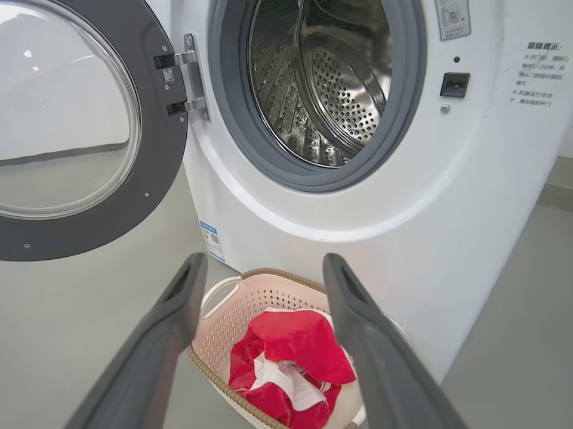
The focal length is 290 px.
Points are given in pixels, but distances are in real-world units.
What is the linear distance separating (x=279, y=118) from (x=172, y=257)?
0.491 meters

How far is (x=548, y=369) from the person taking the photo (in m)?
0.527

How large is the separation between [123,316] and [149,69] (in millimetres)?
557

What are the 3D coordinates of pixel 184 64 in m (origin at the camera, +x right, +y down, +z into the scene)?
(-0.176, -0.259, 0.485)

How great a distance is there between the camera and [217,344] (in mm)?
517

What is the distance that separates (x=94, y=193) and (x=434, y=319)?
55.9 centimetres

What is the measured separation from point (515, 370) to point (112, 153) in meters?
0.782

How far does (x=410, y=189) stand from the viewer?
0.378m

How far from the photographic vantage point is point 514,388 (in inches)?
19.82

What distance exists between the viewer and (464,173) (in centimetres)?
31.8

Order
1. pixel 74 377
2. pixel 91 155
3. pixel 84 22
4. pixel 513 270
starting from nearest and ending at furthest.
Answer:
pixel 84 22 < pixel 91 155 < pixel 74 377 < pixel 513 270

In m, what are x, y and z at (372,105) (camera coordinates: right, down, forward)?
(0.190, -0.243, 0.674)

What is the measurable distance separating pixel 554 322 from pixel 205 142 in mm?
777

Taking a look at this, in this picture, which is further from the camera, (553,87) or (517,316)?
(517,316)

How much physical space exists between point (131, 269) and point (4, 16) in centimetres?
64.5

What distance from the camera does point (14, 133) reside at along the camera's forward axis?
34.9 cm

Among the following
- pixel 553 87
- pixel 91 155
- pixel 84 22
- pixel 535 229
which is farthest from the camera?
pixel 535 229

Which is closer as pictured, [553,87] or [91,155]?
[553,87]

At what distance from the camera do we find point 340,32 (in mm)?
612

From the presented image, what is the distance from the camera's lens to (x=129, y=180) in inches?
19.18

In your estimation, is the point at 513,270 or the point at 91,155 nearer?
the point at 91,155

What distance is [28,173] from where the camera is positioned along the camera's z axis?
37.8cm

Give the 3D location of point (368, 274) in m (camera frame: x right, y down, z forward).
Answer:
(0.124, 0.093, 0.464)
